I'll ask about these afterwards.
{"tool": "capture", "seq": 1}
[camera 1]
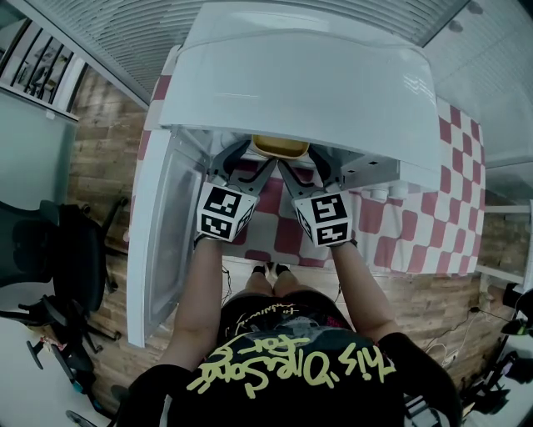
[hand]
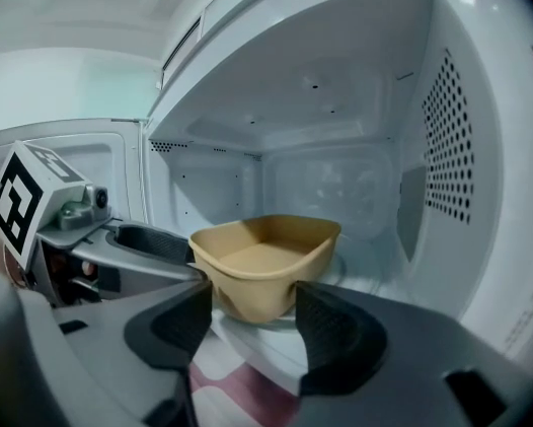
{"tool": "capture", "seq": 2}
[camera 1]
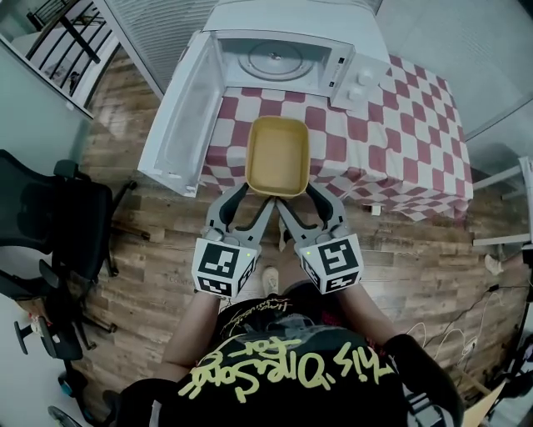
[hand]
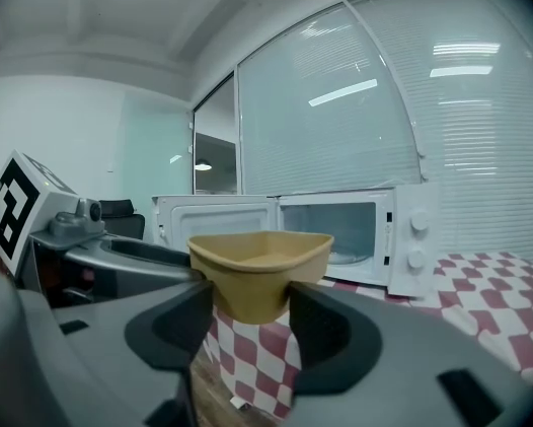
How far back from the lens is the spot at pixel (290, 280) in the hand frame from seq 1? 94 mm.
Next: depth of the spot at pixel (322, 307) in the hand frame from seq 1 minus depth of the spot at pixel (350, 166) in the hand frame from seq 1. -197 mm.
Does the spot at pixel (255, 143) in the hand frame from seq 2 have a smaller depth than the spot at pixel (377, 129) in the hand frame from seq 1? No.
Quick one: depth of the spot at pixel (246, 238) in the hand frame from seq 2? 174 mm.
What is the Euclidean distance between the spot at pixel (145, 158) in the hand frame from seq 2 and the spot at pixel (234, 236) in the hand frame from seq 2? 1713 mm.
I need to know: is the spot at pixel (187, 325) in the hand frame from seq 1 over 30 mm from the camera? Yes.
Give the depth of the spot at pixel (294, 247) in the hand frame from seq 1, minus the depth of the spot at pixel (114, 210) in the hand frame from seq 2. -718 mm.
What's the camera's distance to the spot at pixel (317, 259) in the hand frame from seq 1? 112 mm.
